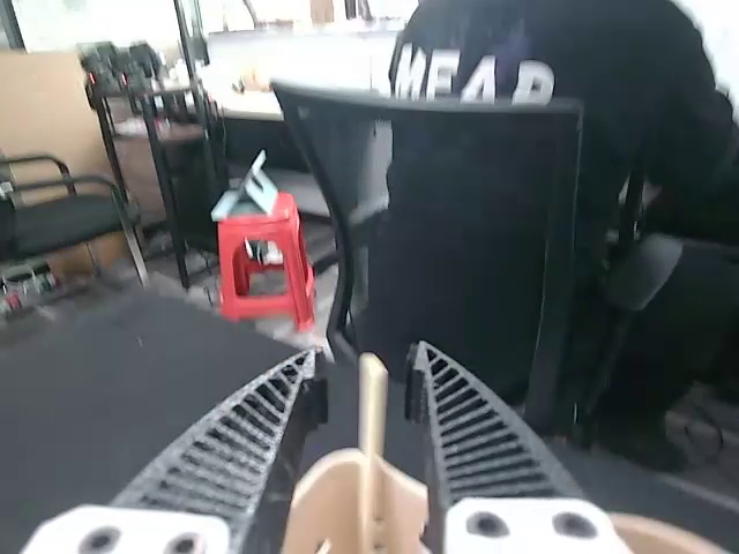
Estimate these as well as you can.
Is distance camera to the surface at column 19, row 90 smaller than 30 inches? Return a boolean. False
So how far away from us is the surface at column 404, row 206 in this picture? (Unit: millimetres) 656 millimetres.
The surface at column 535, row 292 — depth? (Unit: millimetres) 610 millimetres.
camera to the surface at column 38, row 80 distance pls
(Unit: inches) 56 inches.
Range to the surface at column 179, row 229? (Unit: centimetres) 161 centimetres.
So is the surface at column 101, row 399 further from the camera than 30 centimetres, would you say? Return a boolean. True
